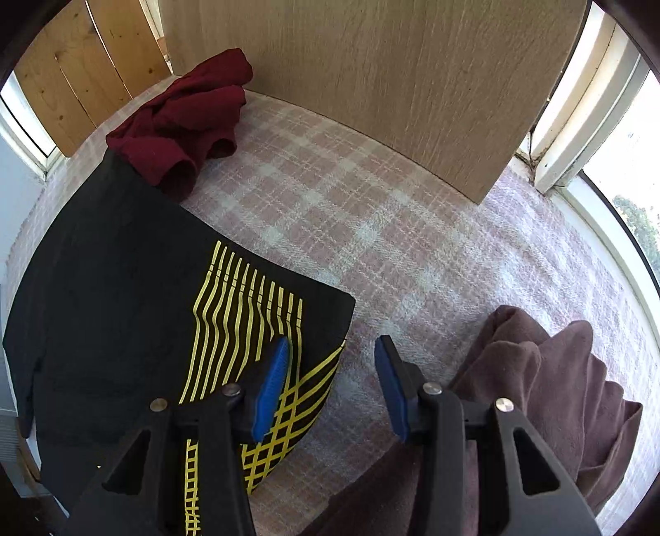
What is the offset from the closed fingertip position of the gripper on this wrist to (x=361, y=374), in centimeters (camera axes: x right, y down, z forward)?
(1.6, 1.8, 0.5)

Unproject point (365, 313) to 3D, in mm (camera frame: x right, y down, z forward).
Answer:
(20, 22, 146)

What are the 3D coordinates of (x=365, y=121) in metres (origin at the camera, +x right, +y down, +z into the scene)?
(0.028, -0.128, 0.182)

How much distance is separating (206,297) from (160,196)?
0.263ft

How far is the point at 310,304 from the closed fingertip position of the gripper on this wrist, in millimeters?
25

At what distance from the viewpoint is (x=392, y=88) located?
0.142 meters

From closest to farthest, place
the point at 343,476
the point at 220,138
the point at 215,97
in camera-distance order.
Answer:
the point at 343,476 → the point at 215,97 → the point at 220,138

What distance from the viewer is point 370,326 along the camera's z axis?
0.143m

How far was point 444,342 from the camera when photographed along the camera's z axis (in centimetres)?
13.7

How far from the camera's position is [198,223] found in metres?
0.146

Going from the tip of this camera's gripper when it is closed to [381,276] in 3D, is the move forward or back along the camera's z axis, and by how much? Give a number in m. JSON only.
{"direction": "forward", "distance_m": 0.024}

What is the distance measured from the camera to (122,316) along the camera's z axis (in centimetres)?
12.4

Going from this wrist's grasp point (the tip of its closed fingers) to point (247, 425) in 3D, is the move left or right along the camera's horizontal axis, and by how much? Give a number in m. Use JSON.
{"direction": "left", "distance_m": 0.026}

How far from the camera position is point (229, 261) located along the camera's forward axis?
142 mm

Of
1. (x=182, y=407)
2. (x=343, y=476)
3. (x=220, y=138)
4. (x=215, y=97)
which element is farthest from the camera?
(x=220, y=138)

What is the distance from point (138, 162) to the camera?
0.429 ft

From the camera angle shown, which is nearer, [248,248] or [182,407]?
[182,407]

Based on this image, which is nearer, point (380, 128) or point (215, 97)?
point (215, 97)

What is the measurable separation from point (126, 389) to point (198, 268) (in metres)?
0.100

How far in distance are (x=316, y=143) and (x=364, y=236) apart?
9.7 centimetres

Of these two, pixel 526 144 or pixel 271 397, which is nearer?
pixel 271 397

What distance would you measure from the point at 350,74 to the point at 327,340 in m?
0.191

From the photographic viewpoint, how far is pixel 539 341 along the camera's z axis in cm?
9.9

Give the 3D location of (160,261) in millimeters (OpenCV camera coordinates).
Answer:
(-109, -9, 137)

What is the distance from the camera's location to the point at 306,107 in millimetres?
210

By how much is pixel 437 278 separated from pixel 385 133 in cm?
12.2
